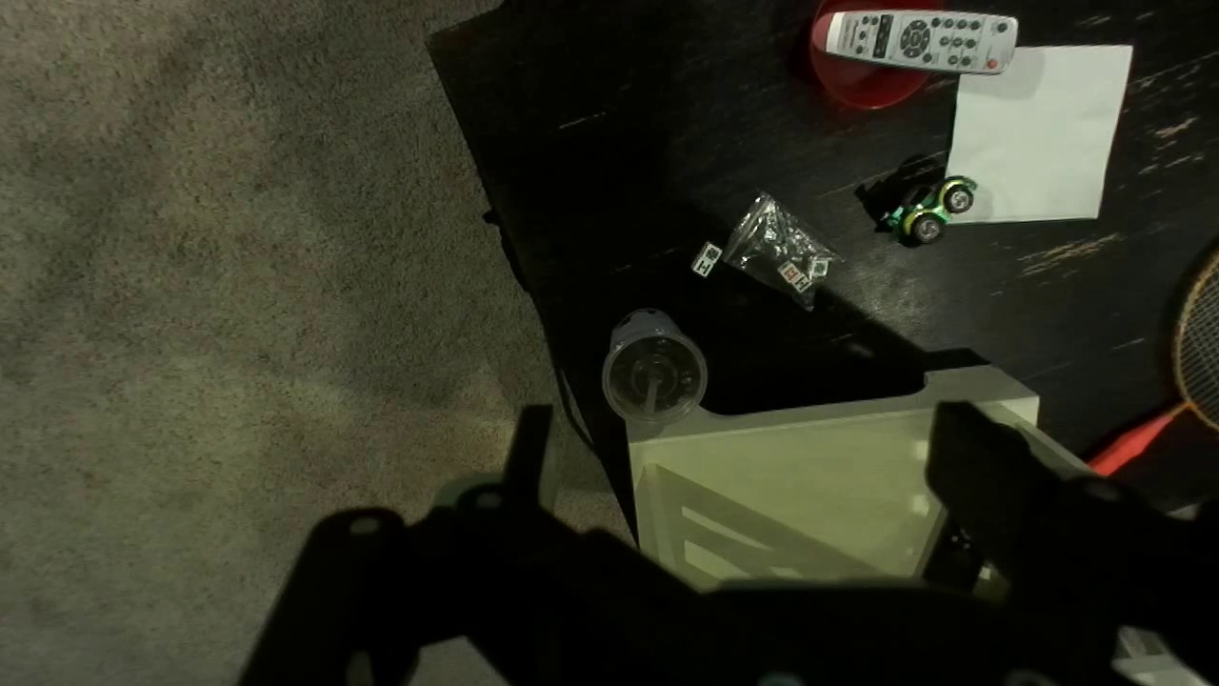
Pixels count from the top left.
The white paper is approximately 16.8 centimeters in width.
Between the white paper at x=1042, y=132 and the dark bench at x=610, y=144, the distance is 43.1 centimeters.
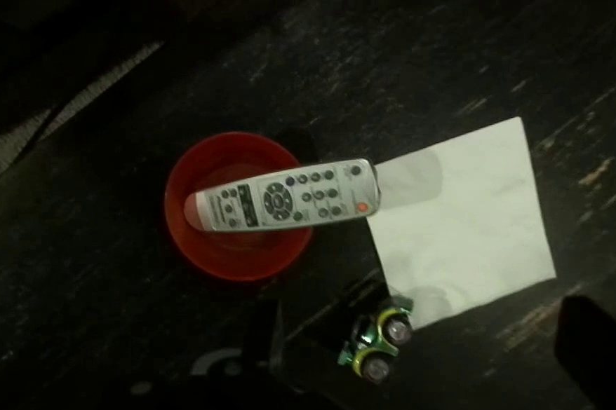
The silver remote is approximately 4.6 centimeters in width.
Between the red bowl at x=238, y=263 and the silver remote at x=294, y=200, the distance is 8.3 centimeters.
